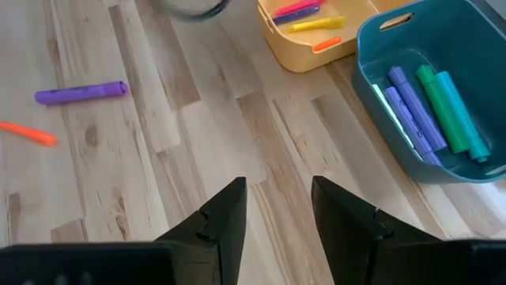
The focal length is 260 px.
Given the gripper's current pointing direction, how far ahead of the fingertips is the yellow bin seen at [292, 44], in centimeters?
The yellow bin seen at [292, 44]: 21.4 cm.
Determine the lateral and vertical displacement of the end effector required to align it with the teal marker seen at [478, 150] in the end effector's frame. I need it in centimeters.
The in-plane displacement from the gripper axis to the teal marker seen at [478, 150] amounts to 24.6 cm to the right and 5.7 cm down.
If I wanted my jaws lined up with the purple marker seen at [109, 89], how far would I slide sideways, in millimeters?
For the purple marker seen at [109, 89]: 215 mm to the left.
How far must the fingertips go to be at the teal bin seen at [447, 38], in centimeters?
The gap is 35.2 cm.
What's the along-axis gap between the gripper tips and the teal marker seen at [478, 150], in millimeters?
That'd be 176 mm.
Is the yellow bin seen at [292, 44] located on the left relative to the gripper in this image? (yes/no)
No
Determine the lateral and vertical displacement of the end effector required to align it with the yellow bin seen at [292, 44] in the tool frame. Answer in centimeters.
Aligning the claw with the yellow bin seen at [292, 44] in the gripper's own frame takes 3.0 cm to the right and 5.7 cm up.
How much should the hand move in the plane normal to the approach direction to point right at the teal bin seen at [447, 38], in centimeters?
To center the teal bin seen at [447, 38] on the tool axis, the gripper moves 23.3 cm to the right and 6.6 cm up.
